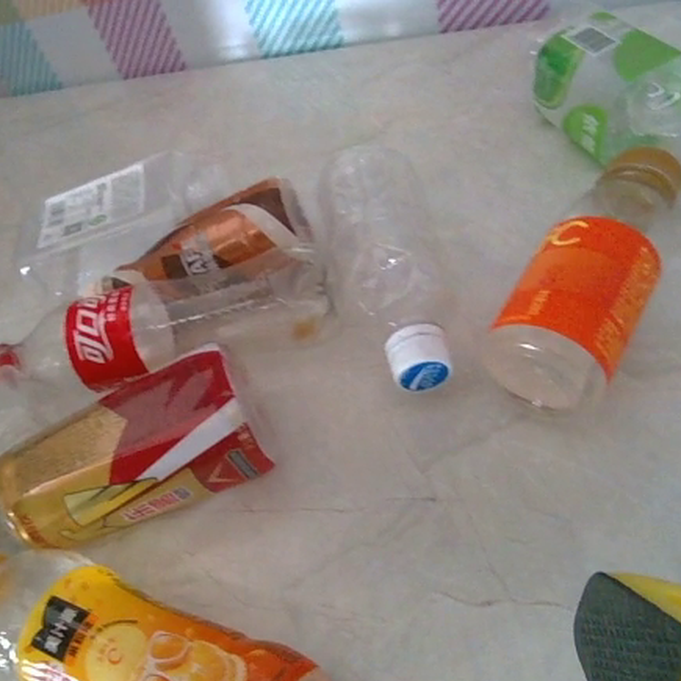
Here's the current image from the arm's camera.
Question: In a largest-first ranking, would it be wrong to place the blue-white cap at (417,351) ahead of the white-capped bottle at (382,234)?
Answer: Yes.

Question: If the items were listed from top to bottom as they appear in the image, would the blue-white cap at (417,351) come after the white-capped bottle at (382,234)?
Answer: Yes.

